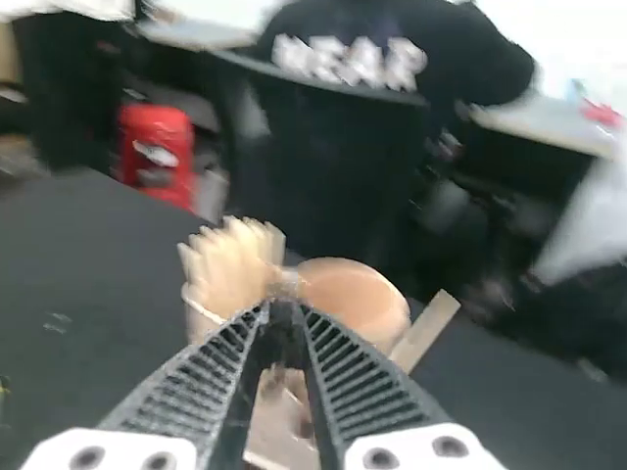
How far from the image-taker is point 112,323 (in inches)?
18.16

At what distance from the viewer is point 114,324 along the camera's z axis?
0.460 m

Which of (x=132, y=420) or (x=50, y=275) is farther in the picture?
(x=50, y=275)

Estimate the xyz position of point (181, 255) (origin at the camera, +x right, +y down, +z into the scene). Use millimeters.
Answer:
(-159, 34, 561)

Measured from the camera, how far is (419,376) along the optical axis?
1.478ft

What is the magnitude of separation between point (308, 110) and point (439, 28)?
0.748 ft

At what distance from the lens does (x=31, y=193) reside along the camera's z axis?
635 millimetres

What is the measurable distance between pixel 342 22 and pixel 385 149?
203 mm

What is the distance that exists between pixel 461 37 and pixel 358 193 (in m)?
0.292

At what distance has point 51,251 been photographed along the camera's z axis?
0.542 metres

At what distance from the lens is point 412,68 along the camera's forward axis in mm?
666

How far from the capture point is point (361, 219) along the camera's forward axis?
32.42 inches

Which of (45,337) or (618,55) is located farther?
(618,55)

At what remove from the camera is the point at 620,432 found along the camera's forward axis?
16.20 inches

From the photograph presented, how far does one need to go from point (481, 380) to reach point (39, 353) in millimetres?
430

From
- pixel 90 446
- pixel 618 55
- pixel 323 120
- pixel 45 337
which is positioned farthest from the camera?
pixel 618 55

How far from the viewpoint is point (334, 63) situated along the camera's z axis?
69.6 cm

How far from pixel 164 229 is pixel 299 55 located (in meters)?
0.352

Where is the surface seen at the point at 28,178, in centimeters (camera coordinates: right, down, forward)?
(-41.5, -7.3, 66.5)

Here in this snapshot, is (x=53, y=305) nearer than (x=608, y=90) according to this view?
Yes

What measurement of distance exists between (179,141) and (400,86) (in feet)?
3.704

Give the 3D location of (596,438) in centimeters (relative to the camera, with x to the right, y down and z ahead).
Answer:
(26.3, 19.2, 40.5)

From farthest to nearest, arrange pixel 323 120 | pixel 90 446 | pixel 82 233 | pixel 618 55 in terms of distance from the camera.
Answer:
pixel 618 55
pixel 323 120
pixel 82 233
pixel 90 446
